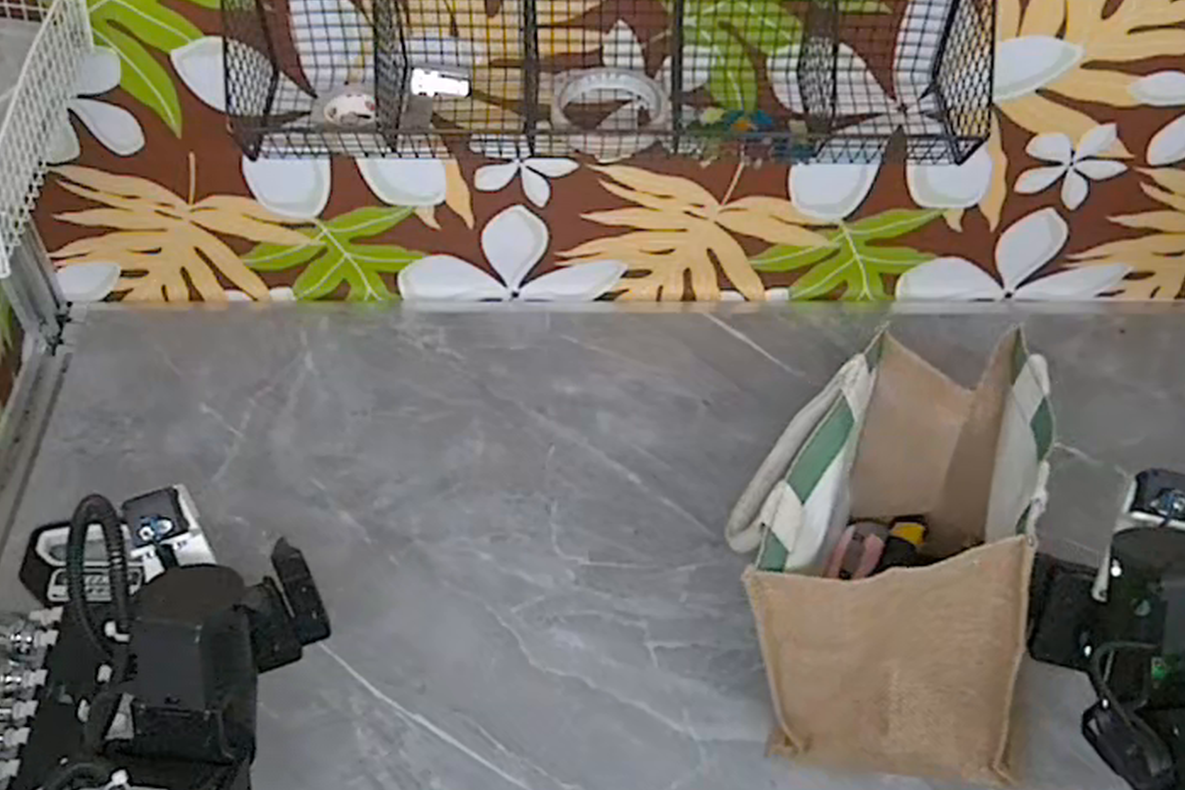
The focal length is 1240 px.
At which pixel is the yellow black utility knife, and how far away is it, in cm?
(904, 541), 101.9 cm
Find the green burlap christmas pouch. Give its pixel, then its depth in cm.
(923, 675), 86.8 cm
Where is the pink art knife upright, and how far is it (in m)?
(860, 553), 0.997 m
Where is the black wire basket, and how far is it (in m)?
(536, 19), 0.981 m
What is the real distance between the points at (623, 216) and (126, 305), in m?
0.515
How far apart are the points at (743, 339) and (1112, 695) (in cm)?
56.3
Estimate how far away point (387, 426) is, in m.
1.139
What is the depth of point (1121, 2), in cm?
100.4
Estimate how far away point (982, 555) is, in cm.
75.7
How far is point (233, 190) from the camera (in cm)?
116.1
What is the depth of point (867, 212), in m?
1.174
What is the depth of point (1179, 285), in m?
1.253
